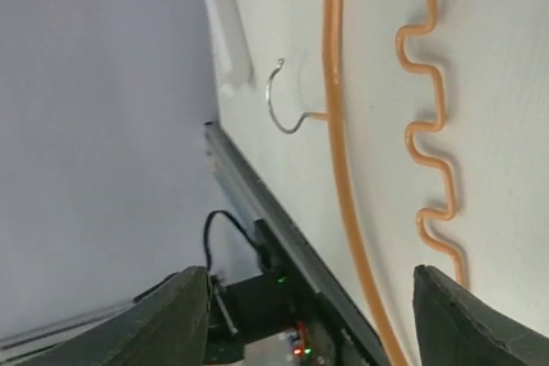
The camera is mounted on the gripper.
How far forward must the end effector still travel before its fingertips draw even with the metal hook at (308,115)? ~0.216 m
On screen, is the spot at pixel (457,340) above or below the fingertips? below
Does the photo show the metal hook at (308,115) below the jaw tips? no
